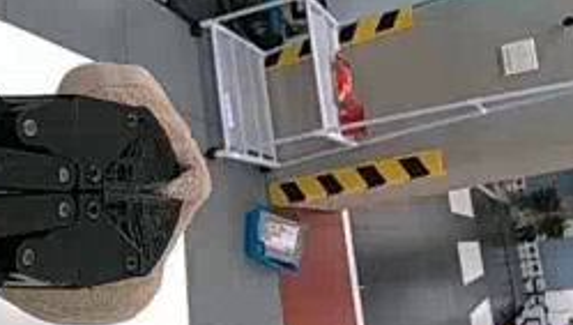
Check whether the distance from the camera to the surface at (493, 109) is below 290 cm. yes
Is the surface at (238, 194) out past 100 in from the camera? no
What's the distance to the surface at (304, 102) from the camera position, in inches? 89.5 in
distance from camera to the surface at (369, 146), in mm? 2077 mm
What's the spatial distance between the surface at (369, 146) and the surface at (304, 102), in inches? 15.1 in
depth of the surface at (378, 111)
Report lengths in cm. 208.8 cm
